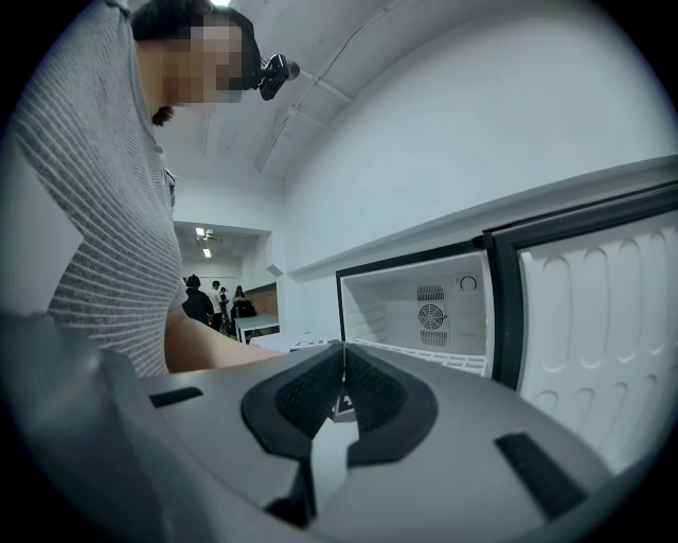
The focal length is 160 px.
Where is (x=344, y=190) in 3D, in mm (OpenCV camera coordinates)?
(14, -677, 1326)

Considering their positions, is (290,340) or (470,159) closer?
(470,159)

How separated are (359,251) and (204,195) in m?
2.195

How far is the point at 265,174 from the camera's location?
89.99 inches

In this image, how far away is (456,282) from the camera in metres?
0.408

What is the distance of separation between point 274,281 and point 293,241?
3.734 ft

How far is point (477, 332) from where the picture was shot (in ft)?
1.149

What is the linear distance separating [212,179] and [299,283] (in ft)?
6.471

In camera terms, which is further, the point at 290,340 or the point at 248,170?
the point at 248,170

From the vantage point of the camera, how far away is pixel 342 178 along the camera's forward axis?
134.6 cm

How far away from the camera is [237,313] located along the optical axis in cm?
291.8

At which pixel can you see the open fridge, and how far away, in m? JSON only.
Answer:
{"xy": [423, 308], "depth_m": 0.485}

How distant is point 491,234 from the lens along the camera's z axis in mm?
169

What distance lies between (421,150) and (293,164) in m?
2.084

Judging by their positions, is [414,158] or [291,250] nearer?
[414,158]

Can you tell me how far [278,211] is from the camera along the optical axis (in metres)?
2.346

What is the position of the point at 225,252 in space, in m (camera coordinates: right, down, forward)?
(-3.862, -0.483, 4.556)

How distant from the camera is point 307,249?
69.76 inches
